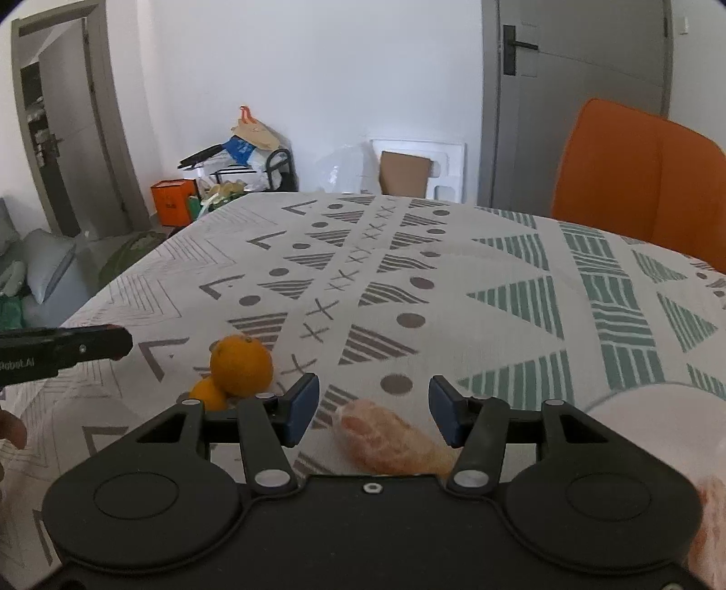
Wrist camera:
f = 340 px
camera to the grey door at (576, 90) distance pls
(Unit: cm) 104.8 centimetres
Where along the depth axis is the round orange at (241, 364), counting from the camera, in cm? 18.1 centimetres
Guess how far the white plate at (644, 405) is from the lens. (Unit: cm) 12.5 centimetres
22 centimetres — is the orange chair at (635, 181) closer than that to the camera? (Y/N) N
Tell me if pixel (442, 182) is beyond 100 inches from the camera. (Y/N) N
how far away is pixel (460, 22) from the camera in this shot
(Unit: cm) 105.3 centimetres
